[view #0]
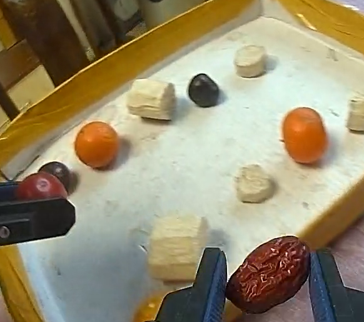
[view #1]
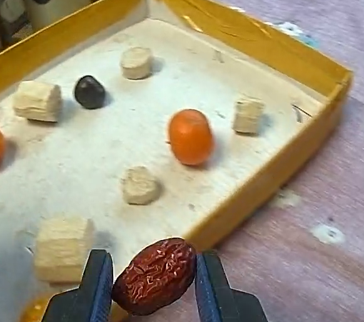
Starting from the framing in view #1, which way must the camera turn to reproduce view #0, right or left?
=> Left.
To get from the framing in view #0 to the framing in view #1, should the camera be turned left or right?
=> Right.
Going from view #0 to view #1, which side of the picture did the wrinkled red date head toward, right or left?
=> Left.
